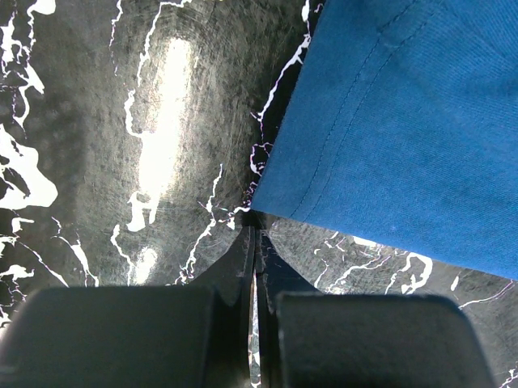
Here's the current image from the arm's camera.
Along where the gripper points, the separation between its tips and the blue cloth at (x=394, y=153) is 0.016 m.
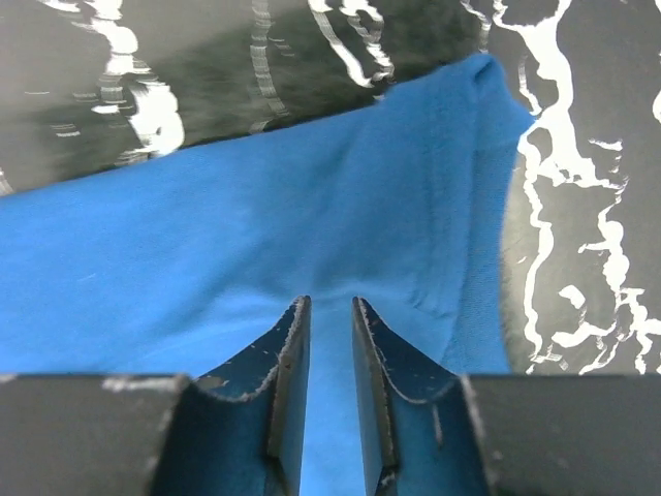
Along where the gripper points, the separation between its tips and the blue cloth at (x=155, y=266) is 0.033 m.
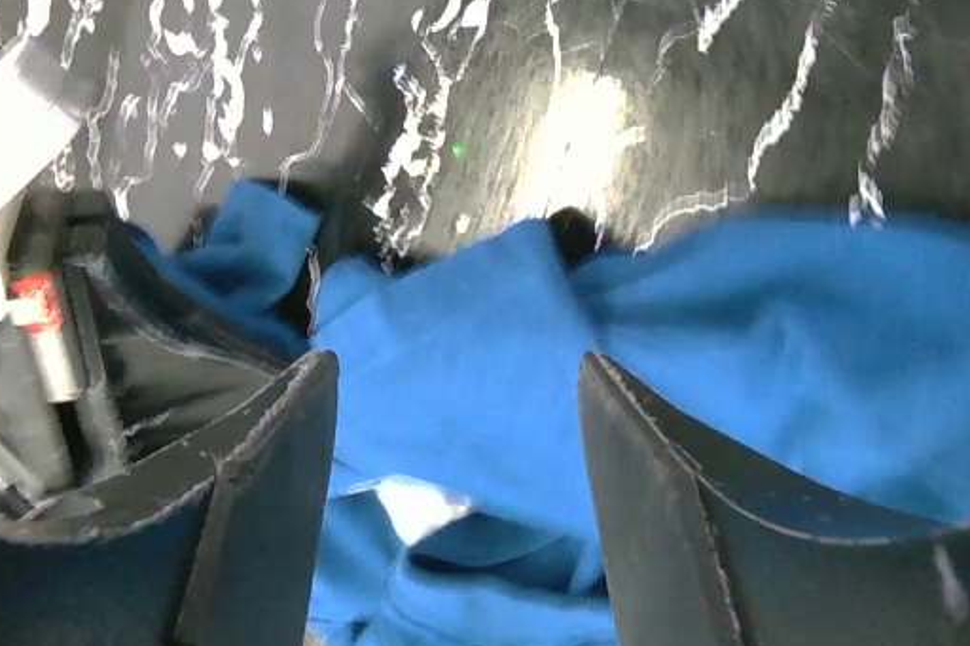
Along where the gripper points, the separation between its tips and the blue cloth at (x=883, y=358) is 0.025 m.
